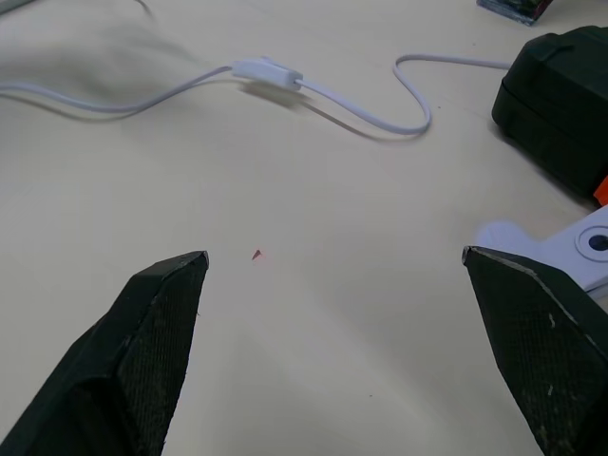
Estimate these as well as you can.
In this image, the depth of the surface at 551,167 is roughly 247 mm.
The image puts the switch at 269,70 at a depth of 283 mm.
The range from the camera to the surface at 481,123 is 293 mm.
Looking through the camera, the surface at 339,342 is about 163 mm away.
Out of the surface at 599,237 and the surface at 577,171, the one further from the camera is the surface at 577,171.
